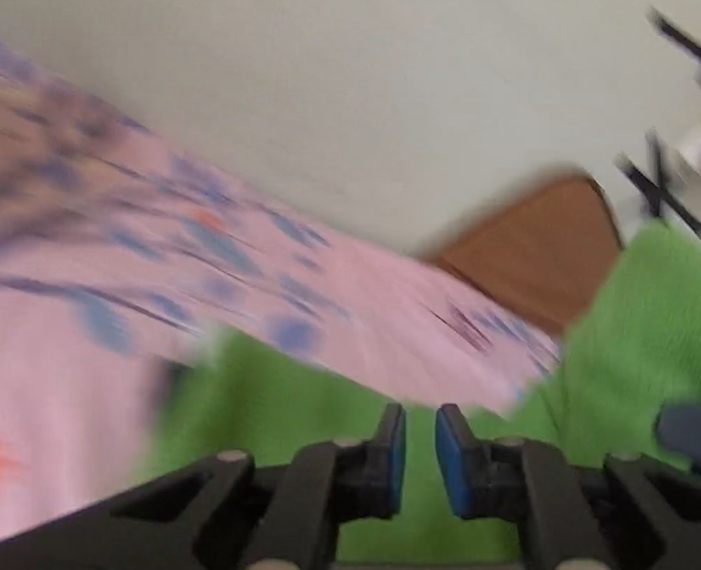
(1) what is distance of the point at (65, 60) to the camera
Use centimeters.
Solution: ~40.1 cm
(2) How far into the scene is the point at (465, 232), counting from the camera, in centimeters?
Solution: ~57.8 cm
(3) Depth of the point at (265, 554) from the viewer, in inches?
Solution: ~2.6 in
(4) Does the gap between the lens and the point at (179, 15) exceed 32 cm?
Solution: Yes
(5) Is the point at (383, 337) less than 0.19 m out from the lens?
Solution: No
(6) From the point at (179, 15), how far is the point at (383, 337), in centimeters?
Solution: ~33.4 cm
